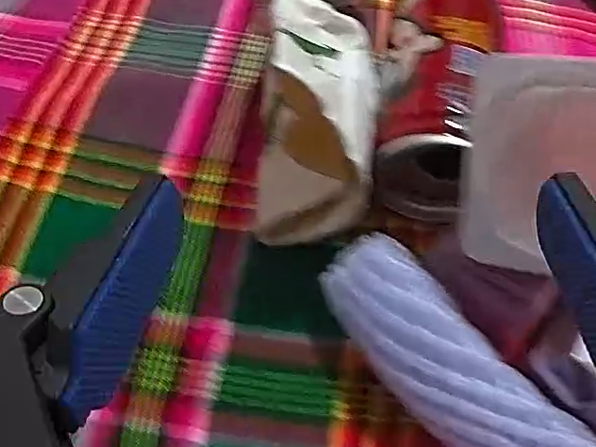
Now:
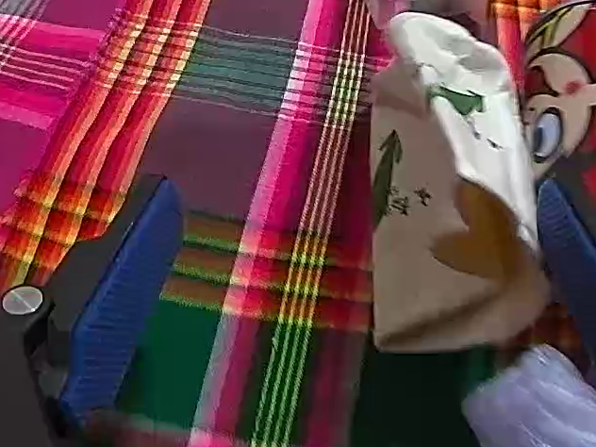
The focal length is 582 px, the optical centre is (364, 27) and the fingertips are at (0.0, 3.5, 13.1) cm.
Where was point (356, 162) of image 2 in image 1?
[253, 111]
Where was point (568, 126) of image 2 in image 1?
[402, 69]
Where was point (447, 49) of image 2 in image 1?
[310, 16]
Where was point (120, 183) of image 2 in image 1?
[75, 125]
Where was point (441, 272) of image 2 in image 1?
[300, 177]
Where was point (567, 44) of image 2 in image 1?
[411, 13]
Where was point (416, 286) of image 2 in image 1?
[284, 194]
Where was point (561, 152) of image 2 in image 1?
[394, 86]
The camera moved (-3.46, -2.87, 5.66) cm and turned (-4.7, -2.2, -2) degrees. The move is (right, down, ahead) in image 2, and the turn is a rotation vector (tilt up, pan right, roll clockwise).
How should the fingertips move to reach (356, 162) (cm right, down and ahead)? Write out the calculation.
Same point in image 1: (253, 111)
Lens distortion: small
Without the rotation = (253, 111) rotated by (4.7, 2.2, 2) degrees = (275, 59)
Disparity in y = 59 - 162 = -103 px
Pixels from centre = 59 - 27 = 32 px
Depth = (focal length * move down - pixels from centre * move ahead) / disparity = (582 * (-2.87) - 32 * 5.66) / (-103) = (-1670.34 - 181.12) / (-103) = -1851.46 / (-103) = 18.0 cm
Right of the camera = (x - centre x) * depth / focal length = (356 - 364) * 18.0 / 582 = -0.2 cm
Down from the camera = (y - centre y) * depth / focal length = (162 - 27) * 18.0 / 582 = 4.2 cm
Offset = (right, down, depth) - fingertips = (-0.2, 4.2, 18.0) - (0.0, 3.5, 13.1) = (-0.2, 0.7, 4.9) cm
Would closing now pinch that exact spot? no
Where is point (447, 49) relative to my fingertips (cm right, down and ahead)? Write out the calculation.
Same point in image 1: (310, 16)
Lens distortion: small
Without the rotation = (310, 16) rotated by (4.7, 2.2, 2) degrees = (334, -33)
Disparity in x = 334 - 447 = -113 px
Pixels from centre = 334 - 364 = -30 px
Depth = (focal length * move right - pixels from centre * move ahead) / disparity = (582 * (-3.46) - (-30) * 5.66) / (-113) = (-2013.72 - (-169.8)) / (-113) = -1843.92 / (-113) = 16.3 cm
Right of the camera = (x - centre x) * depth / focal length = (447 - 364) * 16.3 / 582 = 2.3 cm
Down from the camera = (y - centre y) * depth / focal length = (49 - 27) * 16.3 / 582 = 0.6 cm
Offset = (right, down, depth) - fingertips = (2.3, 0.6, 16.3) - (0.0, 3.5, 13.1) = (2.3, -2.9, 3.2) cm
Would closing now pinch that exact spot? no
